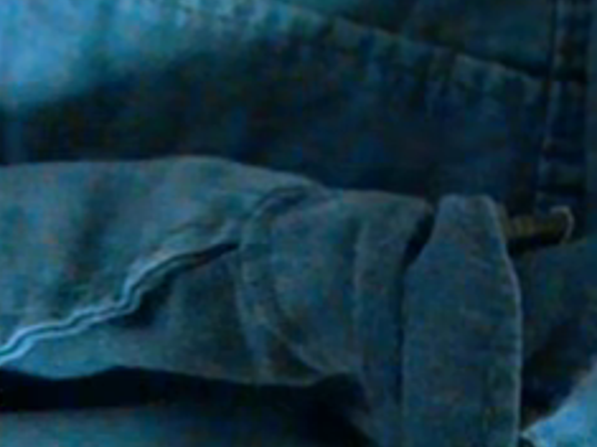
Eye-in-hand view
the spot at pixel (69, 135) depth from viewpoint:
18 centimetres.
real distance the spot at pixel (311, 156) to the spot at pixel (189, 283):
4 centimetres.
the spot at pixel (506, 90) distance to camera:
16 centimetres.
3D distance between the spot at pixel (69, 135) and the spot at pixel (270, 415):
7 centimetres.
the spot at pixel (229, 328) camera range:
15 centimetres.
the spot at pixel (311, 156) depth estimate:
17 centimetres.
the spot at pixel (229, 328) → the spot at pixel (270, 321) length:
1 centimetre.
